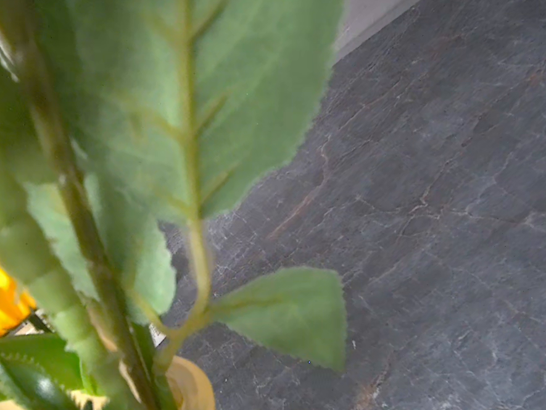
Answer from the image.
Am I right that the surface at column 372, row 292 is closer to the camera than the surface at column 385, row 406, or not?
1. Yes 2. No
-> 2.
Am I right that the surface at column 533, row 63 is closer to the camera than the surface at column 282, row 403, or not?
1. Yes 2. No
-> 2.
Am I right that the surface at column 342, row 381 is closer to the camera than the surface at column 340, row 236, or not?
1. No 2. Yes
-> 2.
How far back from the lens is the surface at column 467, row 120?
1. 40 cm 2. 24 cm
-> 1.
